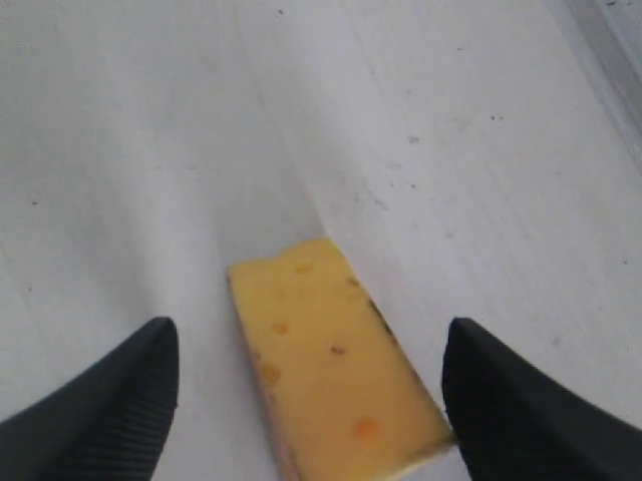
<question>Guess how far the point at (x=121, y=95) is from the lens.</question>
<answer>The depth is 151 millimeters.</answer>
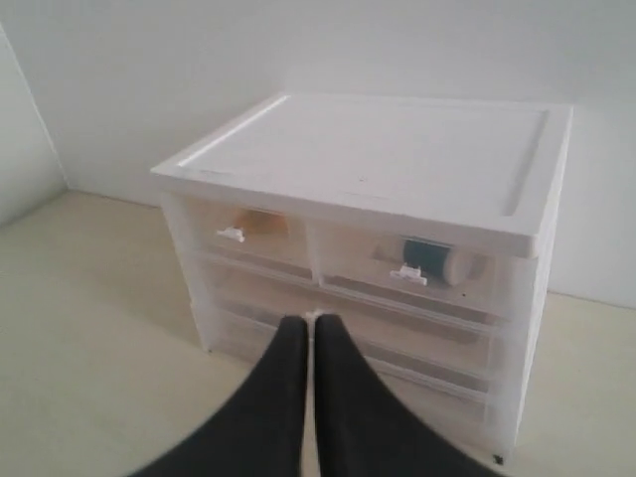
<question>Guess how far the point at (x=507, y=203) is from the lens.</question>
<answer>The depth is 368 millimeters.</answer>
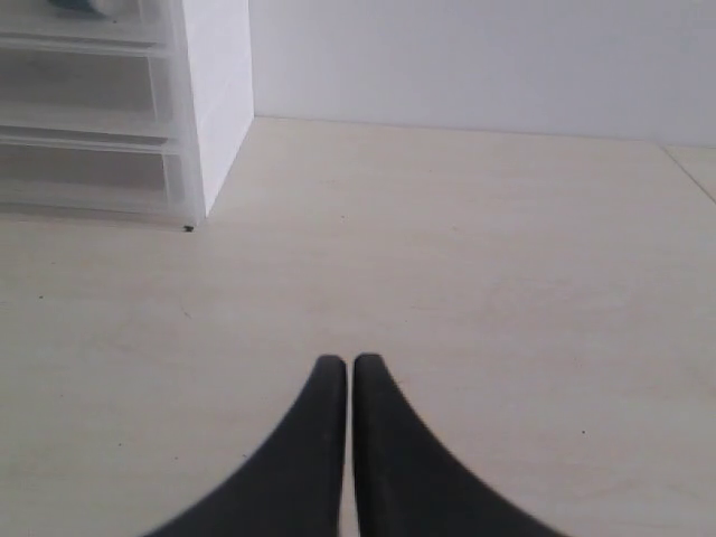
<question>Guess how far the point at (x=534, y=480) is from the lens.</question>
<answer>The depth is 286 millimeters.</answer>
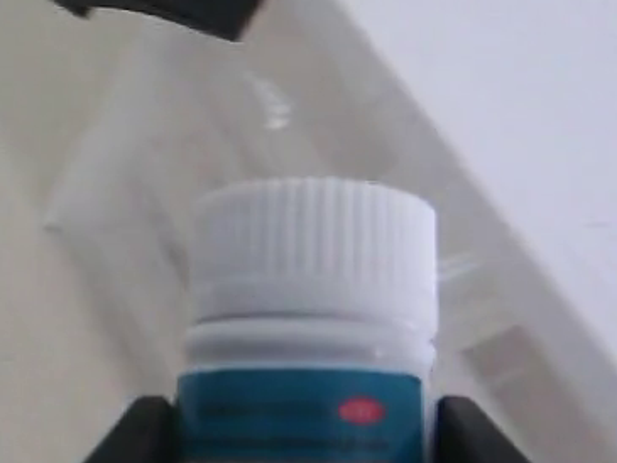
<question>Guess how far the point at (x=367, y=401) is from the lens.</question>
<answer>The depth is 96 millimeters.</answer>
